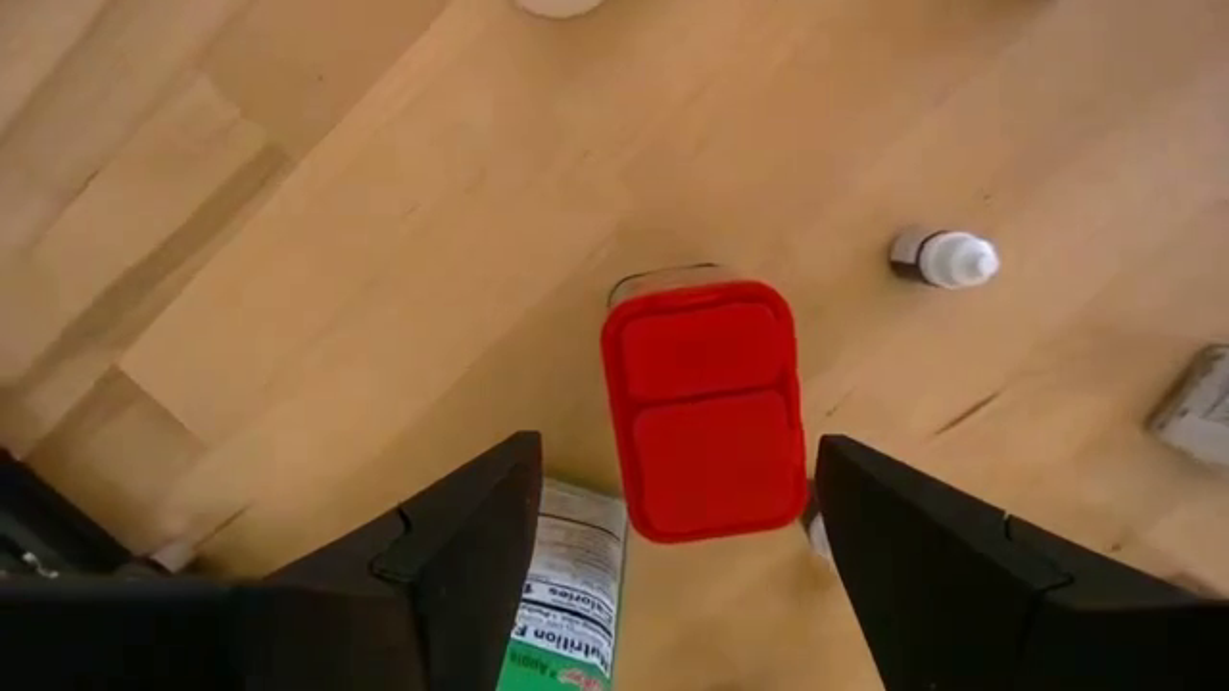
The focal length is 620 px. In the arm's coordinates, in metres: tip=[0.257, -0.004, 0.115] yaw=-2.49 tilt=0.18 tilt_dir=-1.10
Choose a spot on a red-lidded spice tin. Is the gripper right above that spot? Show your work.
Red-lidded spice tin: at (705, 407)
Going straight down, the gripper lands at: (655, 397)
Gap right in the image ≈ 0.013 m
Gap up in the image ≈ -0.003 m
Image right, in the arm's axes = (cos(yaw), sin(yaw)) = (cos(-2.49), sin(-2.49)) = (-0.795, -0.606)
Image up, in the arm's axes = (-sin(yaw), cos(yaw)) = (0.606, -0.795)
Move = gap right × image right + gap up × image up = 0.013 × (-0.795, -0.606) + (-0.003) × (0.606, -0.795) = (-0.012, -0.005) m
New position = tip + move = (0.257, -0.004) + (-0.012, -0.005) = (0.245, -0.009) m
Length of the move = √((-0.012)² + (-0.005)²) = 0.013 m
Lined up (within 0.02 m)? 0.013 < 0.02, so yes
